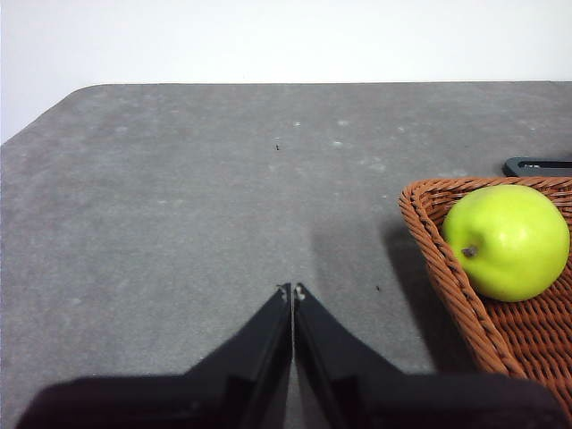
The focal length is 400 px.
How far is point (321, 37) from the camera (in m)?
0.700
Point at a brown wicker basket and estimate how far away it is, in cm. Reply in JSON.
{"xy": [515, 339], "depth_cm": 24.4}
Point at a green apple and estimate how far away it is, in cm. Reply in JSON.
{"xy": [507, 234], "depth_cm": 23.2}
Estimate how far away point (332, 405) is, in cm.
7.2
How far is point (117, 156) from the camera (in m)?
0.479
